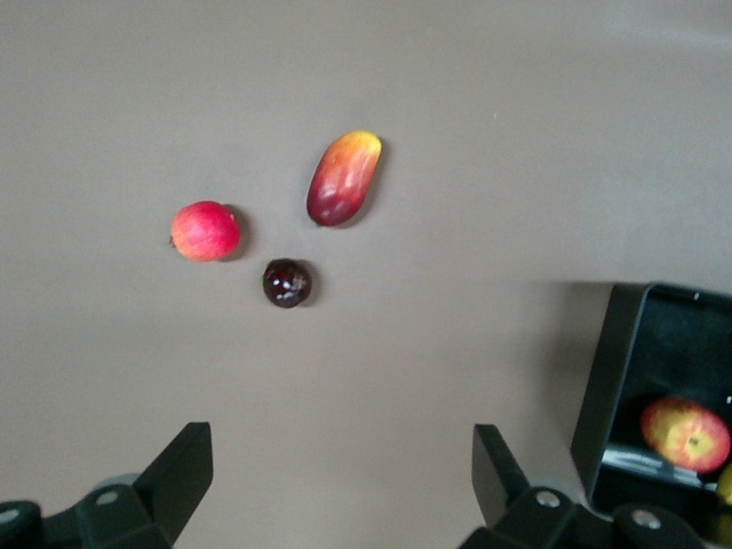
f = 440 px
- If the image were mirrored left-to-right, which side would the red-and-yellow mango-like fruit at (344, 174) be on relative to the apple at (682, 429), right or left?
= right
- If the image were mirrored left-to-right, which side would the dark plum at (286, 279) be on relative to the apple, left or right?
= right
- In a 1x2 grid whose cells are indexed by decreasing x, which cell contains the box at (665, 343), column 1 or column 0?
= column 0
